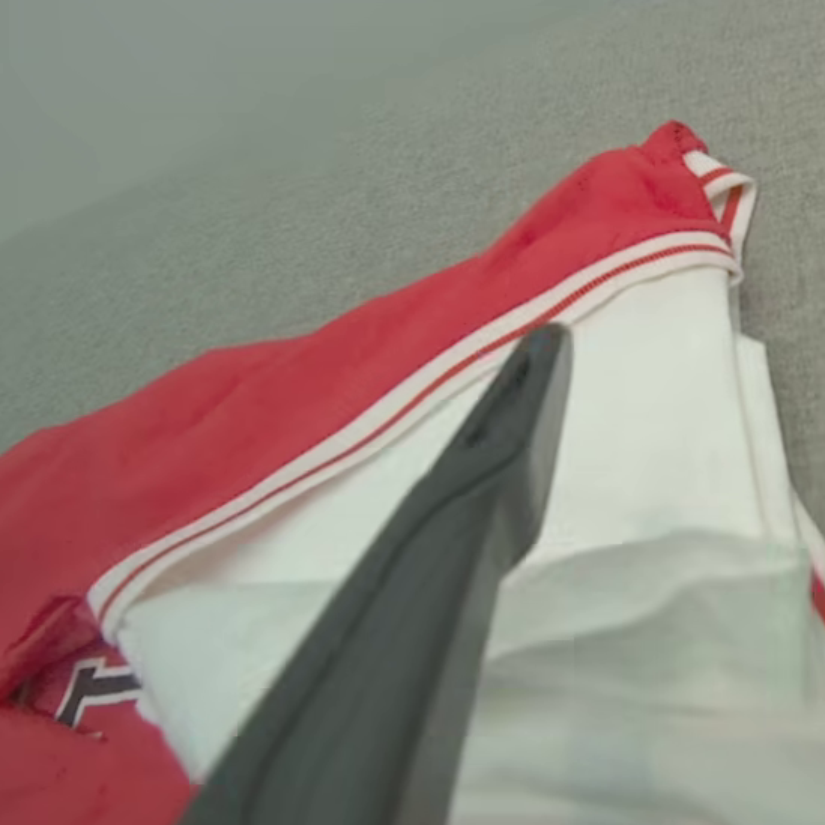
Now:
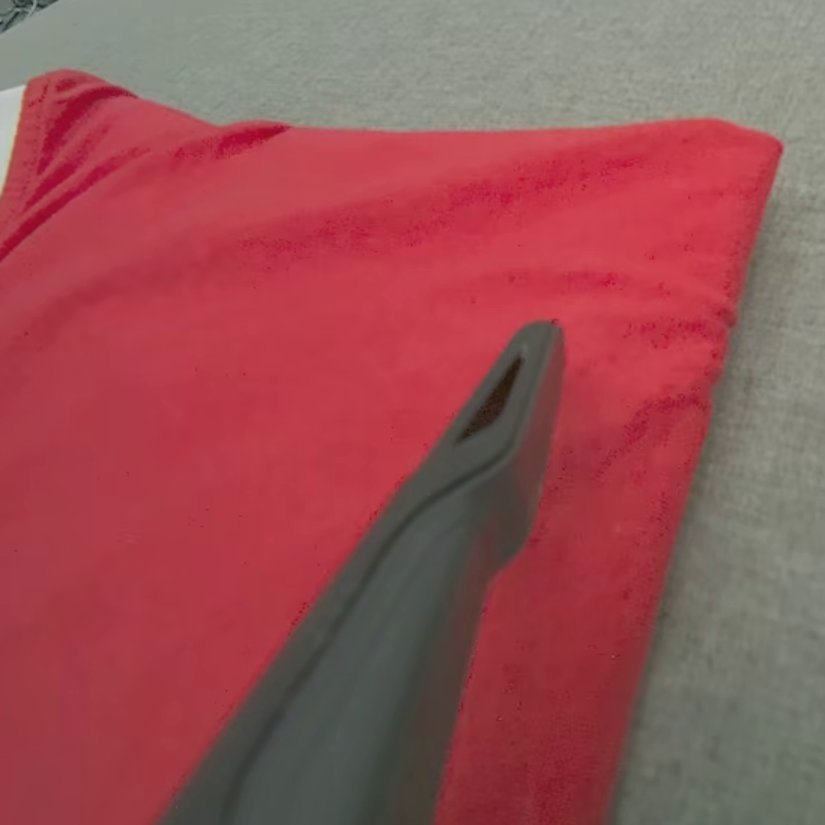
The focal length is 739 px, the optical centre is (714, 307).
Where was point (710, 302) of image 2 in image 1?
[161, 476]
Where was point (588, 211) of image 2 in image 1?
[97, 441]
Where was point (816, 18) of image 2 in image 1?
[320, 218]
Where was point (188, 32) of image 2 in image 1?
out of view
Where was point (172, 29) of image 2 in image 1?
out of view
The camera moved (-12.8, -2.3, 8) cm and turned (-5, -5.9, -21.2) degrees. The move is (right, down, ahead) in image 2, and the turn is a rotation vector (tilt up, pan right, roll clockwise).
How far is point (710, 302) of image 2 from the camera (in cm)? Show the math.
Match in image 1: (161, 476)
Lens distortion: too large to triangulate
Depth by eye ≈ 12.6 cm
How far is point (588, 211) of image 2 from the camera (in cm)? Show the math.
Match in image 1: (97, 441)
Lens distortion: too large to triangulate
Depth by eye ≈ 14.0 cm
